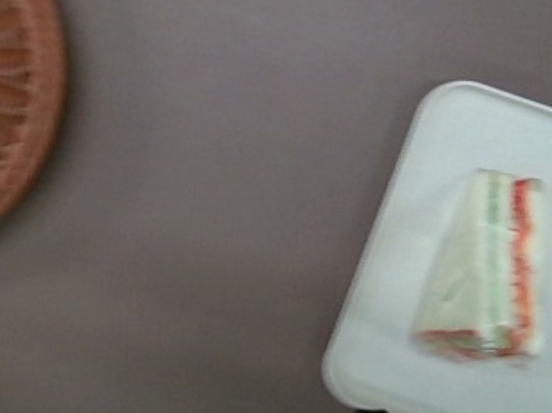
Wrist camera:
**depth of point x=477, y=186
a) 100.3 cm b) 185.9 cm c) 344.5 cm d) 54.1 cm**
d)

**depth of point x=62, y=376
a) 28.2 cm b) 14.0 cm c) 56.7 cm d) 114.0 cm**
c)

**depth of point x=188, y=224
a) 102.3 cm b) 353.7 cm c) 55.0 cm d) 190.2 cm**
c)

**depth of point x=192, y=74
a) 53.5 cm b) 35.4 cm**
a)

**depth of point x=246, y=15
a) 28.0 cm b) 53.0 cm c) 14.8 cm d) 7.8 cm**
b)

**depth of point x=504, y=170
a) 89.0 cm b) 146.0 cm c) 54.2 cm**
c)

